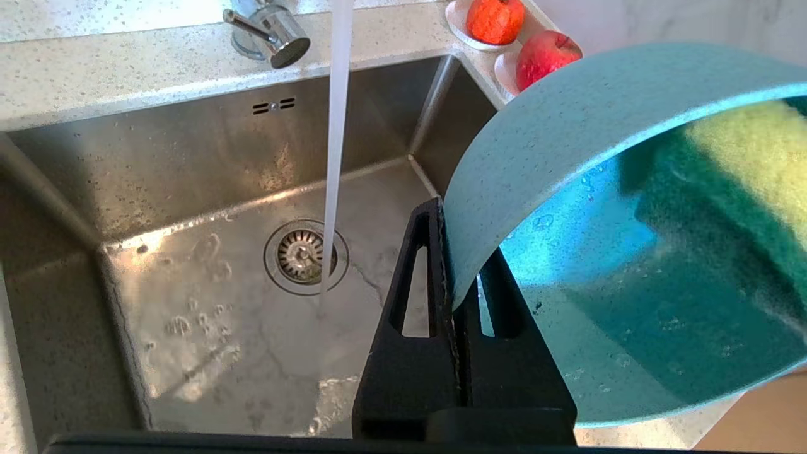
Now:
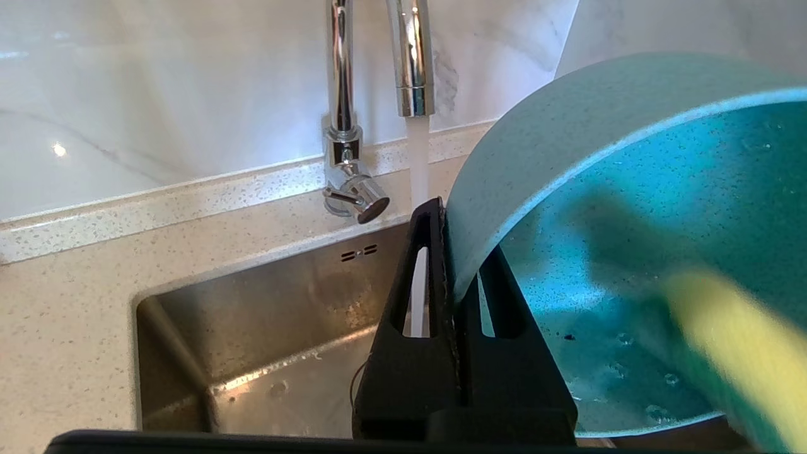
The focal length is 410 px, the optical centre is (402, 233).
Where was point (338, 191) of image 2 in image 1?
[247, 20]
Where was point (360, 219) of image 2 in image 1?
[275, 64]
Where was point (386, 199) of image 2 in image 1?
[305, 41]
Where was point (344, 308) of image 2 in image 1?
[257, 168]
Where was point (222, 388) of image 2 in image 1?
[117, 247]
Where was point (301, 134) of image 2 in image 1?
out of view
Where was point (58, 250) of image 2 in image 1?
out of view
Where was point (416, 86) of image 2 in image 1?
out of view
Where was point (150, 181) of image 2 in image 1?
out of view
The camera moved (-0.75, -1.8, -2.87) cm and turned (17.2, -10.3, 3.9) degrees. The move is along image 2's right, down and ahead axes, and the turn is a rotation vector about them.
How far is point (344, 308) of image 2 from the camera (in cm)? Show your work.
In image 1: (257, 168)
Lens distortion: small
Corrected for the turn = (257, 168) rotated by (-17.2, 10.3, -3.9) degrees = (336, 300)
Shift in x = 336 - 344 = -8 px, too small to triangulate
Depth by eye ~ 61.4 cm
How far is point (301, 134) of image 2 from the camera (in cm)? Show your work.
In image 1: out of view, so can't triangulate
Depth by eye ~ 52.2 cm
